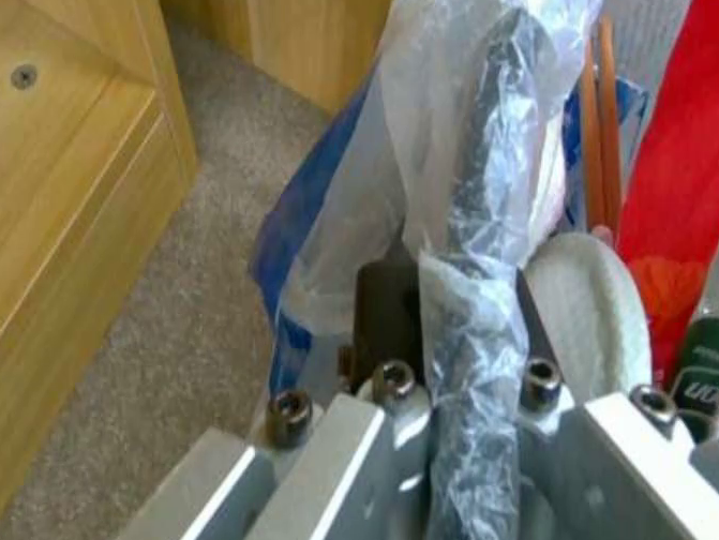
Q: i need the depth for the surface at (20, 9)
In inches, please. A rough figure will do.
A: Roughly 13 in.
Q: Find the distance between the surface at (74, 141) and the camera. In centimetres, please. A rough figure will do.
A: Roughly 31 cm.
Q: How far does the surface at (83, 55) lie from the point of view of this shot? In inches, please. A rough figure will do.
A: Roughly 13 in.
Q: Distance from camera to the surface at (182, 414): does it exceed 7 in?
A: Yes.
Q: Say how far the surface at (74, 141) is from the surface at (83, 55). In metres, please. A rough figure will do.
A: Roughly 0.05 m.
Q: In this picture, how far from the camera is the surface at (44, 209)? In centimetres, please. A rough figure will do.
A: Roughly 29 cm.
